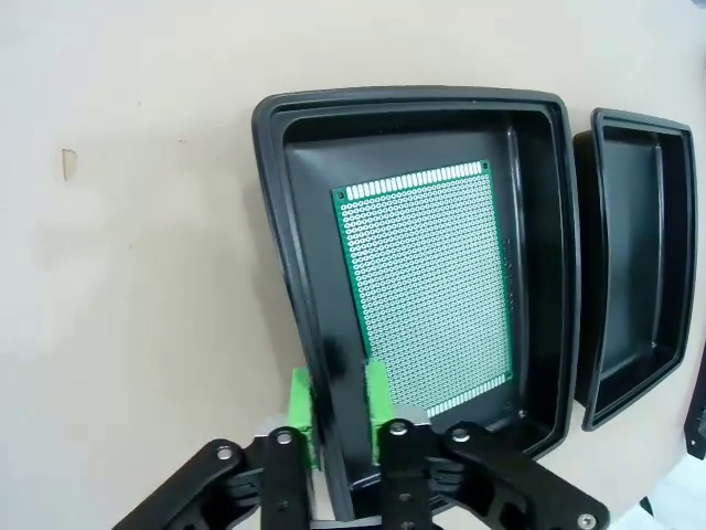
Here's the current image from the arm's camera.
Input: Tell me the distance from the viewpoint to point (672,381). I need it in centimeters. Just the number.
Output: 29.7
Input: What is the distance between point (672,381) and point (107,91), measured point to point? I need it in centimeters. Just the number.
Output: 48.6
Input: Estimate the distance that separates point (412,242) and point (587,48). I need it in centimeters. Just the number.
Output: 18.3
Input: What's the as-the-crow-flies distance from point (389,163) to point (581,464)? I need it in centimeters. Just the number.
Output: 27.9
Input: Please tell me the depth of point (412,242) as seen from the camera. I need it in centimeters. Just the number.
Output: 17.0
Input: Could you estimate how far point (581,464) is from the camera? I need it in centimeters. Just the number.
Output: 25.7
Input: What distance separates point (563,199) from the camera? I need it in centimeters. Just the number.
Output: 16.6
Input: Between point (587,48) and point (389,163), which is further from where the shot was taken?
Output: point (587,48)
